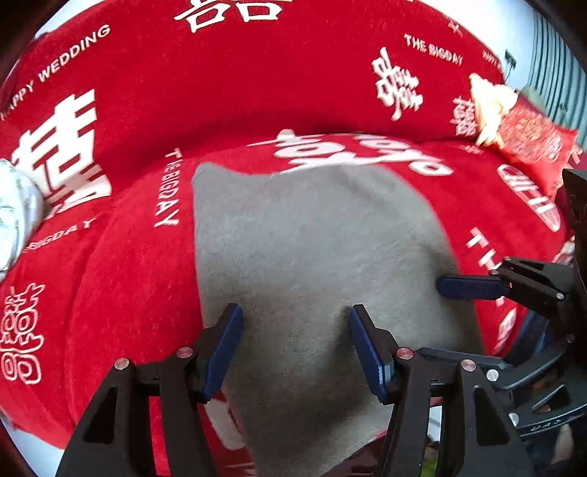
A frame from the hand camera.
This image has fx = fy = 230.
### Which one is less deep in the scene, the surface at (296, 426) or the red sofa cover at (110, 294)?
surface at (296, 426)

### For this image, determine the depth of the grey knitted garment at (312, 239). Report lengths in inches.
6.3

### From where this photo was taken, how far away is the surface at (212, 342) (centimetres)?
8.5

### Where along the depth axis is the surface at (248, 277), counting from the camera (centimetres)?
13.6

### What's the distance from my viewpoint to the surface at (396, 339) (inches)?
4.9

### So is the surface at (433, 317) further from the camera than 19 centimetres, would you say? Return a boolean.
false

